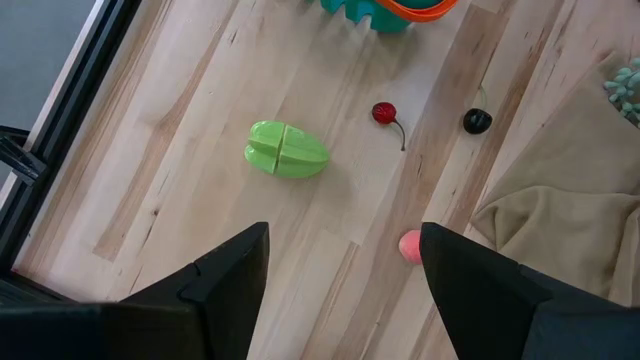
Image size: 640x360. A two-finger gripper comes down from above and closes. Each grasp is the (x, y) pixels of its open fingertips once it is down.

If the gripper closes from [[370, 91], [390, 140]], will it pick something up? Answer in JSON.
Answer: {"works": true}

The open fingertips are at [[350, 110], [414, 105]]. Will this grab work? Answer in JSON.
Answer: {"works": true}

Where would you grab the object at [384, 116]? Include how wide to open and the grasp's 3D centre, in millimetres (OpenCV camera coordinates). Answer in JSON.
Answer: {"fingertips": [[382, 134], [384, 95]], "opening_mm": 40, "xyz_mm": [62, -69, 326]}

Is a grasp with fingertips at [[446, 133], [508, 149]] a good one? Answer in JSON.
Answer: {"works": false, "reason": "slips"}

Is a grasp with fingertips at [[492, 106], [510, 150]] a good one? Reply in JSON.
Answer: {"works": false, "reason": "misses"}

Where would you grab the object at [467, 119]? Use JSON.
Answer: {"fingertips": [[462, 102], [483, 144]]}

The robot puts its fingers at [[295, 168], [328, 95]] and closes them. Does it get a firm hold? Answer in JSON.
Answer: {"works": false, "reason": "finger_hits_object"}

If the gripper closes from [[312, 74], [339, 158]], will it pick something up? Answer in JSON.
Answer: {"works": false, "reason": "slips"}

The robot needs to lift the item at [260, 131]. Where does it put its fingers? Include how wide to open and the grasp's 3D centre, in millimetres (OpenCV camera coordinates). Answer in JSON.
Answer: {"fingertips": [[280, 188], [300, 121]], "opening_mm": 69, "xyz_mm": [-31, -28, 318]}

